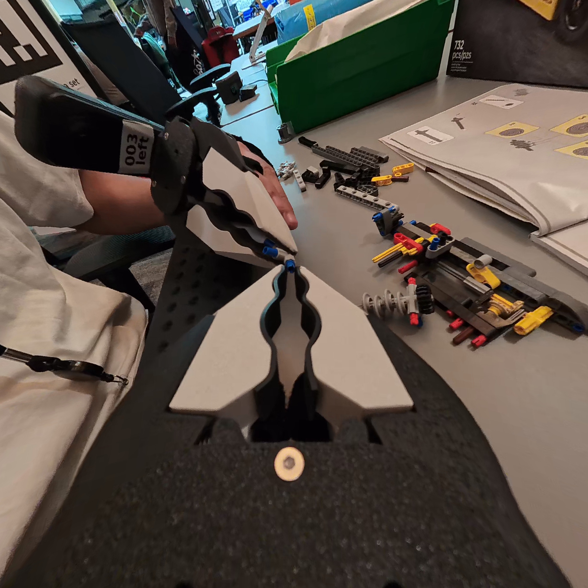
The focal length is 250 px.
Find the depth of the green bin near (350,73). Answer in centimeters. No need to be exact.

40 cm

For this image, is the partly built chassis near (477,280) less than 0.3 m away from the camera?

yes

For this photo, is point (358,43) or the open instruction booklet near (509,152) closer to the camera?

the open instruction booklet near (509,152)

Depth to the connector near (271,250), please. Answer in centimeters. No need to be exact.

15 cm

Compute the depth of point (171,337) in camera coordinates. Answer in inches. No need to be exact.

8 in

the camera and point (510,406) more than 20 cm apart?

no

